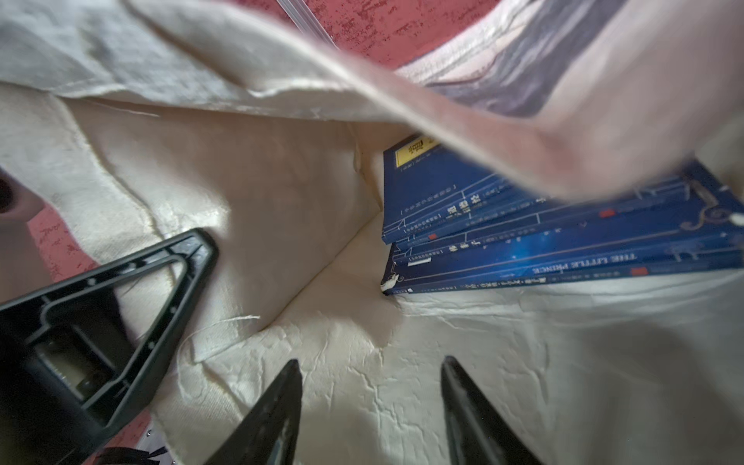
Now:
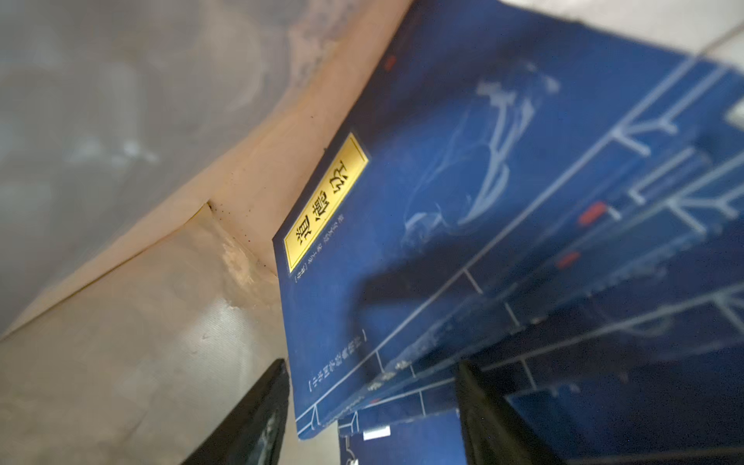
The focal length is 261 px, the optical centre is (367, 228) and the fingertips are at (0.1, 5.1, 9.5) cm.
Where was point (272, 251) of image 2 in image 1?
[379, 156]
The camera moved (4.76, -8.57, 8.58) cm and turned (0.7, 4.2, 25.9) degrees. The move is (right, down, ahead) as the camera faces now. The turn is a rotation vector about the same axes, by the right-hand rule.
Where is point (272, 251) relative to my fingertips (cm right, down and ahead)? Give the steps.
Same point in image 1: (379, 156)
Lens distortion: small, but non-square pixels can throw off triangulation
Estimated depth ~ 22.4 cm
Right of the camera ~ -8.2 cm
Down from the camera ~ 1.8 cm
Offset = (right, down, depth) - fingertips = (-8.2, 1.8, 22.4) - (0.1, 5.1, 9.5) = (-8.3, -3.3, 12.9) cm
If I closed now, would that point be between the fingertips? no
